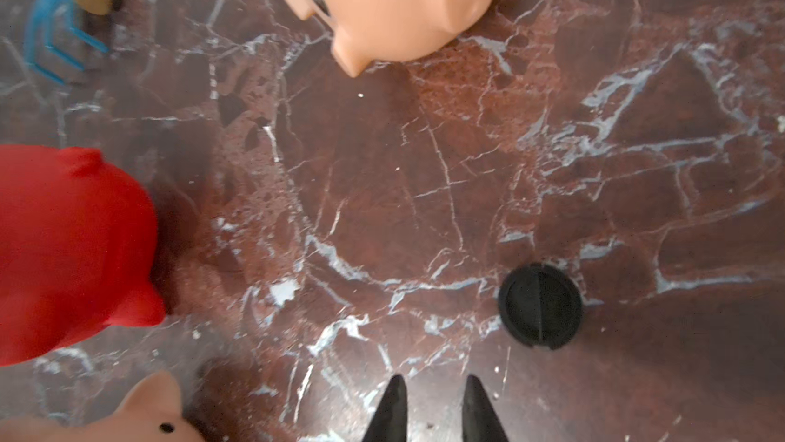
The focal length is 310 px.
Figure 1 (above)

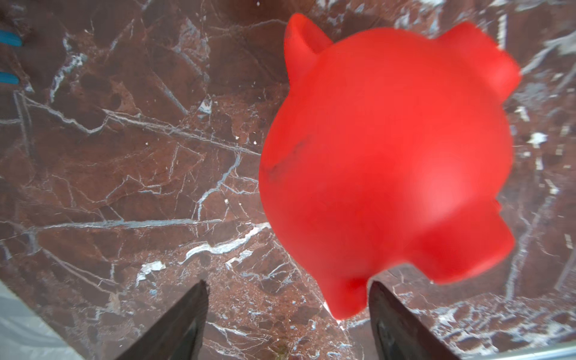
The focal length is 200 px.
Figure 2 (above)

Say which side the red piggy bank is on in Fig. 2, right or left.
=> right
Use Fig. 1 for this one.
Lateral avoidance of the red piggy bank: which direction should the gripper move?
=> right
